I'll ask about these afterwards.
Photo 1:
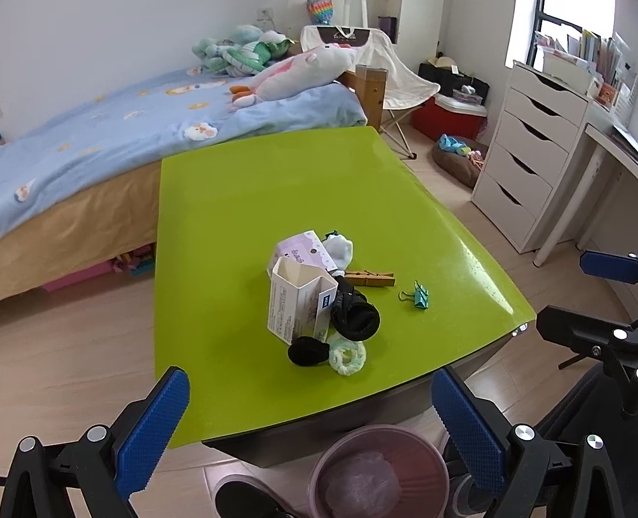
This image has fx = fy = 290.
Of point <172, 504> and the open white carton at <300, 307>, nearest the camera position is the open white carton at <300, 307>.
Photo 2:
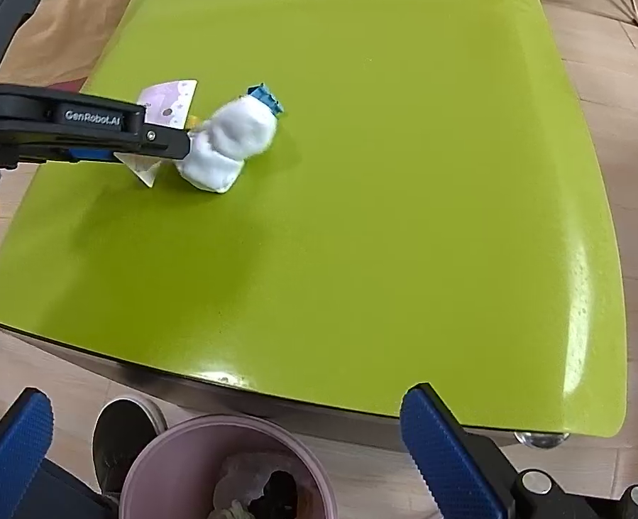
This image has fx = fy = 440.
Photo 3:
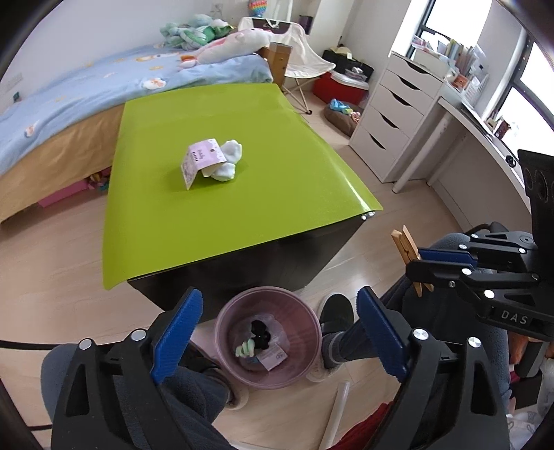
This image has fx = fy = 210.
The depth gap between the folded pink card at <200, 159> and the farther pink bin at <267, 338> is 0.241 meters.
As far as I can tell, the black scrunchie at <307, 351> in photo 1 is 0.246 meters from the camera.
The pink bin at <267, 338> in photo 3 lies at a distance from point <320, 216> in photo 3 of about 0.378 meters.
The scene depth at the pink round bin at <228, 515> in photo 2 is 0.486 meters.
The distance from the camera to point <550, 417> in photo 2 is 0.189 meters.
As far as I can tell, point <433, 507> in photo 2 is 0.497 meters from the camera.
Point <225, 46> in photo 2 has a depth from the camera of 0.350 meters.
